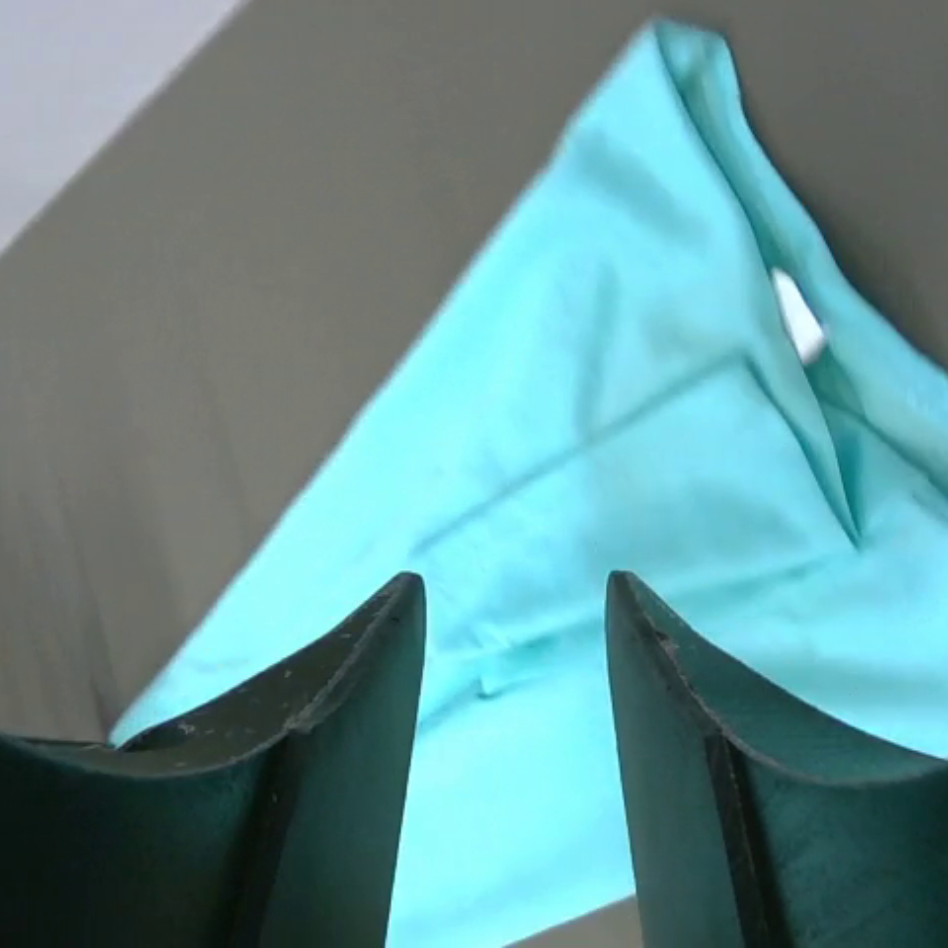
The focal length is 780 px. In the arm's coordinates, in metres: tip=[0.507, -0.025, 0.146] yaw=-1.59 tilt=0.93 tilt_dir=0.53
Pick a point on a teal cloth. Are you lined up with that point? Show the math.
Teal cloth: pixel (939, 567)
Where the gripper would land, going straight down: (738, 506)
Gap right in the picture: about 0.059 m
Gap up in the picture: about -0.013 m
Picture right, in the arm's axes = (cos(yaw), sin(yaw)) = (cos(-1.59), sin(-1.59)) = (-0.019, -1.000)
Picture up, in the arm's axes = (-sin(yaw), cos(yaw)) = (1.000, -0.019)
Move = gap right * picture right + gap up * picture up = 0.059 * (-0.019, -1.000) + (-0.013) * (1.000, -0.019) = (-0.014, -0.059) m
Goal = tip + move = (0.507, -0.025) + (-0.014, -0.059) = (0.493, -0.084) m
Distance to move = sqrt((-0.014)^2 + (-0.059)^2) = 0.061 m
Lined up (within 0.02 m)? 0.061 >= 0.02, so no
